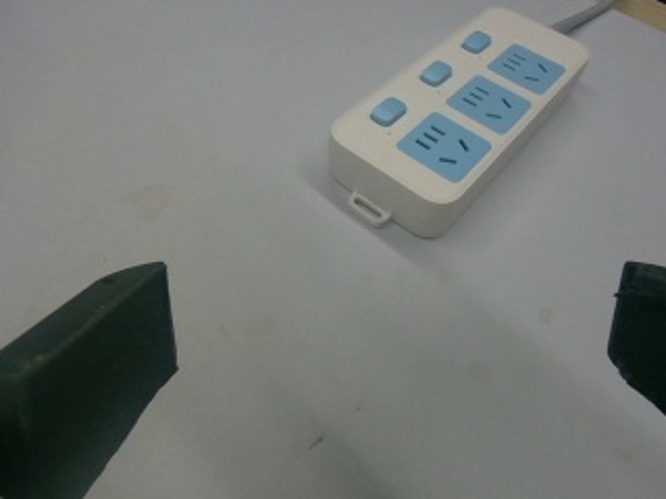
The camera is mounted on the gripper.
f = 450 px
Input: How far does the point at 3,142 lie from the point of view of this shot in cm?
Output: 23.6 cm
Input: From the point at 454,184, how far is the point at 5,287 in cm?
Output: 19.4 cm
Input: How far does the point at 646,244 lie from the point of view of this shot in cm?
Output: 21.6 cm
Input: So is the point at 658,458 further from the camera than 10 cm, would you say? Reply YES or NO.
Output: YES
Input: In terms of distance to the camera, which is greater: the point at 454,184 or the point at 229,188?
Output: The point at 229,188
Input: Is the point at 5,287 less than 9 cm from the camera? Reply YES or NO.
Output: NO
